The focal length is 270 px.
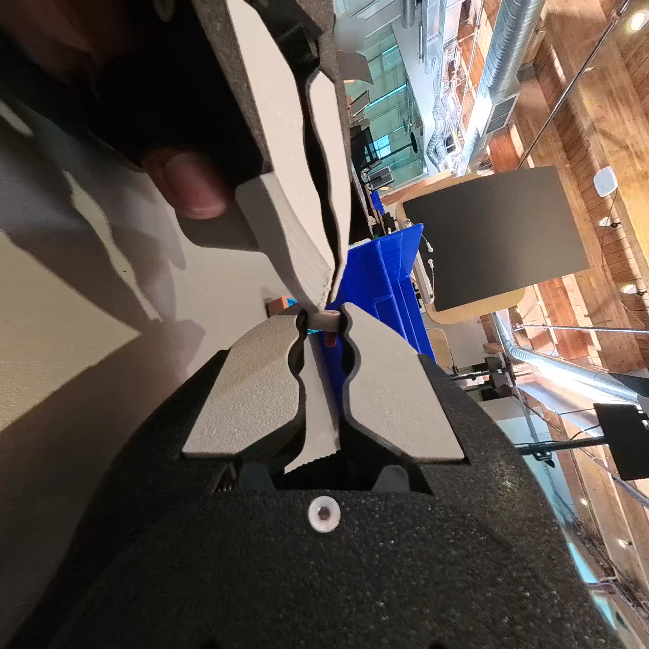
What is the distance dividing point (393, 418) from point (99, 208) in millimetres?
158

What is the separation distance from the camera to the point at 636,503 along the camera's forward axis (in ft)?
13.236

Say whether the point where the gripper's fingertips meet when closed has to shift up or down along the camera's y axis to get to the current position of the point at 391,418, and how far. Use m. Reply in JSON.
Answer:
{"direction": "down", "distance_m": 0.034}

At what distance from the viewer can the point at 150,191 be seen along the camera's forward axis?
0.159 meters

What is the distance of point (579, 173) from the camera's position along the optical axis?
12.223 ft

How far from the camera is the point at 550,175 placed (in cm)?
70.1

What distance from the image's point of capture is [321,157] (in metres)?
0.108

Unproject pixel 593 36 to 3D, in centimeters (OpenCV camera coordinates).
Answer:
(268.3, -287.9, 272.0)

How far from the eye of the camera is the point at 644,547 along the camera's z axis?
4140mm

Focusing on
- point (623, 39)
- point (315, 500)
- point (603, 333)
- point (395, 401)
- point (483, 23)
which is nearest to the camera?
point (315, 500)

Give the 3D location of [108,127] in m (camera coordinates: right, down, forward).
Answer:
(-0.090, -0.082, 0.114)

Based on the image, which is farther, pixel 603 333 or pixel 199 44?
pixel 603 333

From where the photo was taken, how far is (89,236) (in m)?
0.120

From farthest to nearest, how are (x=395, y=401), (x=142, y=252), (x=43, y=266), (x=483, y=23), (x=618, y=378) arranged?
1. (x=483, y=23)
2. (x=618, y=378)
3. (x=142, y=252)
4. (x=43, y=266)
5. (x=395, y=401)

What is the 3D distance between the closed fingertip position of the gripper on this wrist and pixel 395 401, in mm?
76

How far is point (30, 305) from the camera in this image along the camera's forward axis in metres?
0.095

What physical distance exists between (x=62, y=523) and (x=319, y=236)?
4.96 inches

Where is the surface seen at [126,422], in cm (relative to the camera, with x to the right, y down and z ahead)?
(-8.2, 4.0, 11.2)

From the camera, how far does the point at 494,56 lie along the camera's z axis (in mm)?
3215

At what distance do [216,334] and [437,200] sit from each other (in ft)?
2.238

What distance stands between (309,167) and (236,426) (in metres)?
0.102

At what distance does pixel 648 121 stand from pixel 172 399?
14.789ft

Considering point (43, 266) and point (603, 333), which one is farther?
point (603, 333)

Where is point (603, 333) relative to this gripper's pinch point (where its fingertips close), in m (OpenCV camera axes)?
(3.830, 0.131, 3.588)

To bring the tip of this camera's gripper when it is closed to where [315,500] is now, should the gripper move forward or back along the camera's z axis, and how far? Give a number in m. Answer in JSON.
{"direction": "back", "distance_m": 0.092}

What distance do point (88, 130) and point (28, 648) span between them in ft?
0.608

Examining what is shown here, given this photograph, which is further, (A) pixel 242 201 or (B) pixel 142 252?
(B) pixel 142 252
